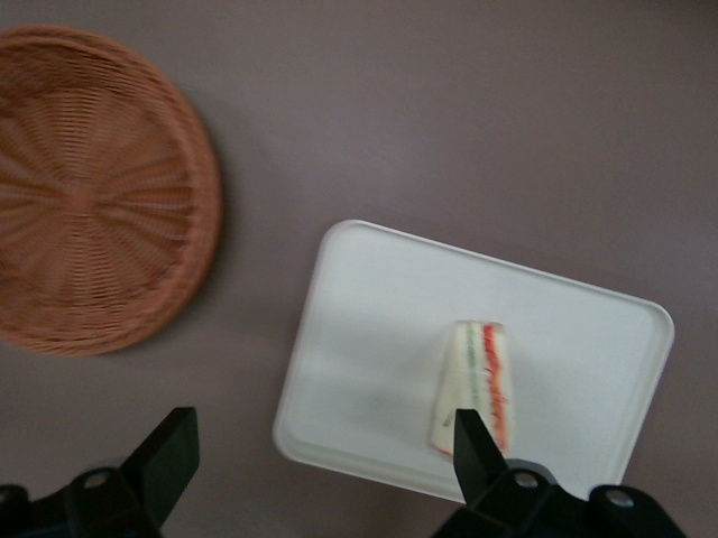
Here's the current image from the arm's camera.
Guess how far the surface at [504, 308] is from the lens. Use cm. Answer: About 45.4 cm
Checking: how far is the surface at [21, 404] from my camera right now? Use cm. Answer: About 46.5 cm
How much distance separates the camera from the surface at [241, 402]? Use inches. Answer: About 18.3 in
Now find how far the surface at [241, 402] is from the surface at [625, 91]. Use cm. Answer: About 50.7 cm
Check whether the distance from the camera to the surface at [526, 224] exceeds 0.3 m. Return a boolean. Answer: True
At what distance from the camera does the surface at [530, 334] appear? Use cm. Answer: About 45.7 cm
